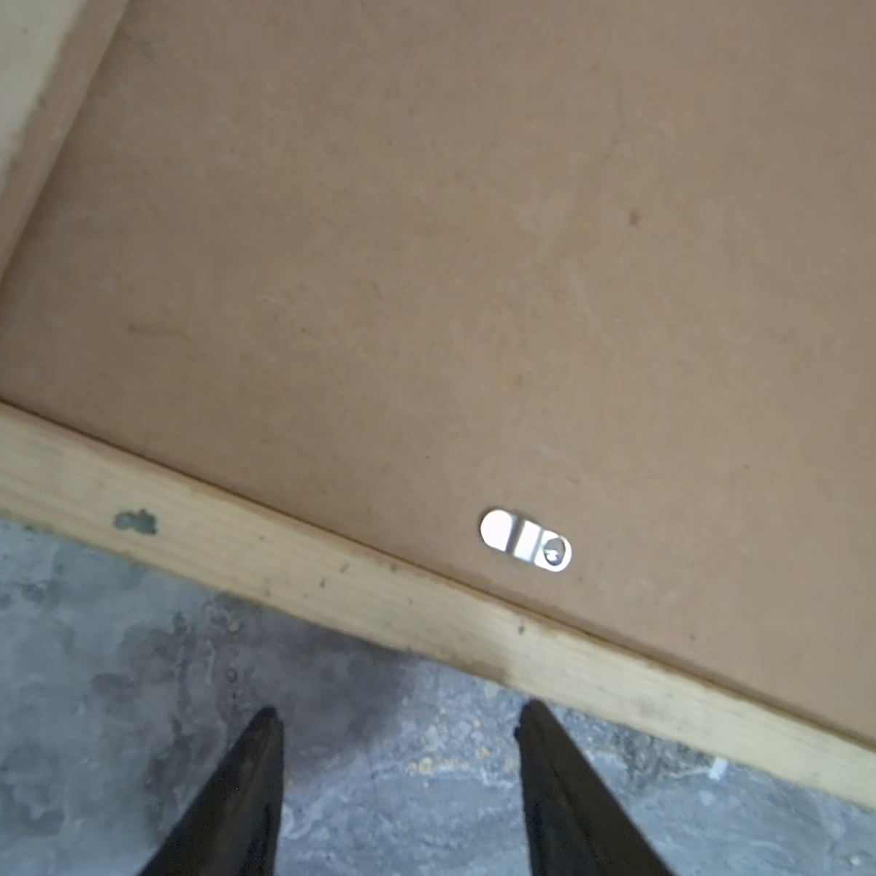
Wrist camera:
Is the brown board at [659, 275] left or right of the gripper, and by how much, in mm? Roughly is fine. right: 64 mm
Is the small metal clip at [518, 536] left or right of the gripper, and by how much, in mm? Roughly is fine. right: 28 mm
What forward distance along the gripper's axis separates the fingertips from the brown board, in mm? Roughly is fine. approx. 61 mm
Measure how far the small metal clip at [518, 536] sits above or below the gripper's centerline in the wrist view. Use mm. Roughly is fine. up: 23 mm
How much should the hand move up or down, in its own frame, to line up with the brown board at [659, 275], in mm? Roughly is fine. up: 70 mm
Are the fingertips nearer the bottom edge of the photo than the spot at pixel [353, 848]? no
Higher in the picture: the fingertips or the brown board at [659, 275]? the brown board at [659, 275]
